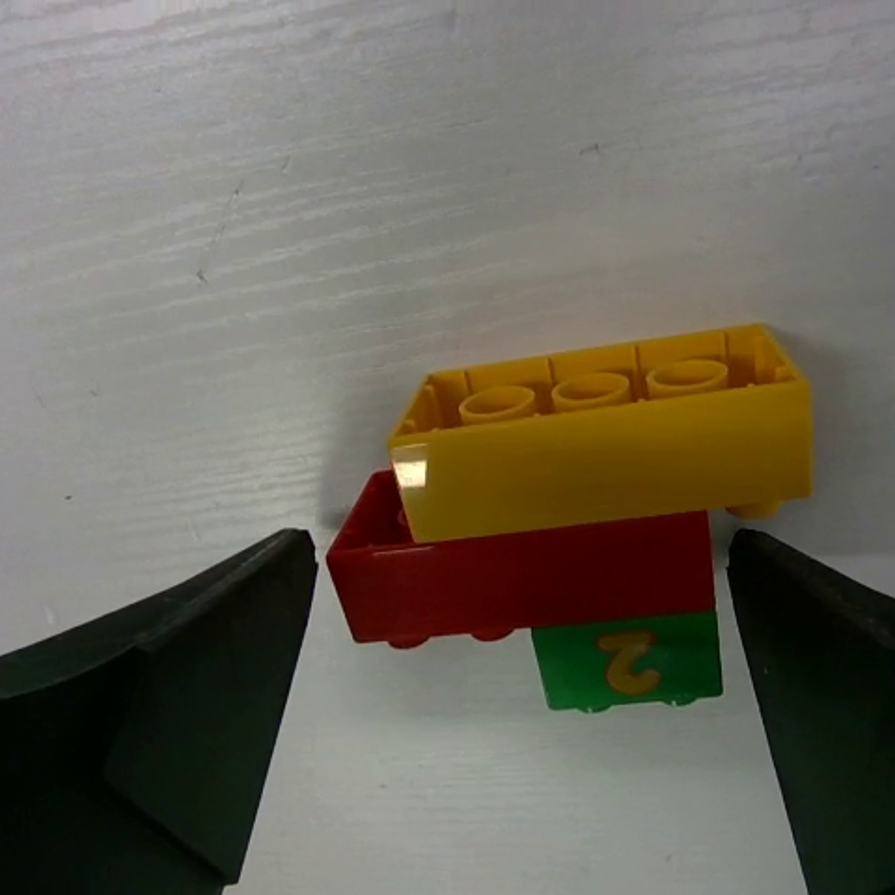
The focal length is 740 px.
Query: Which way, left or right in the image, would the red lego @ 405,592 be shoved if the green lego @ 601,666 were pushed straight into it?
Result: Left.
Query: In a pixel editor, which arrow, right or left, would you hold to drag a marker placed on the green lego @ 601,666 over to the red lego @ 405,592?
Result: Left.
